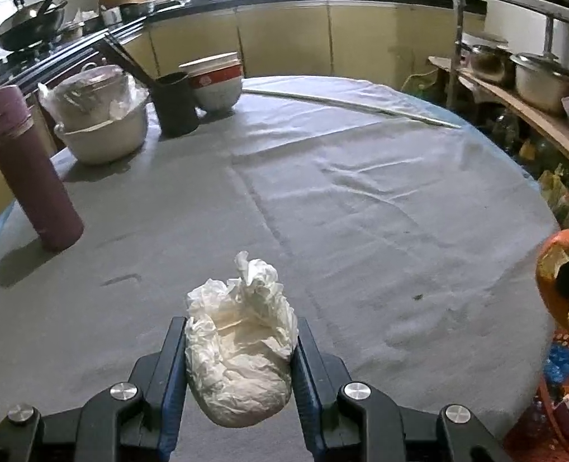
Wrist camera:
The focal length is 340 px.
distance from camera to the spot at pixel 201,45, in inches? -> 56.5
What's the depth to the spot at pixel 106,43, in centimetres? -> 45.0
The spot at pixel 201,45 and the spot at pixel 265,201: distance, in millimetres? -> 1372
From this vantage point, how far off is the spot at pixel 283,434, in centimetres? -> 21.8
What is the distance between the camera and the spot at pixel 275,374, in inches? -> 3.8
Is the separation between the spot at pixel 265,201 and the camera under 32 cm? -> Nope
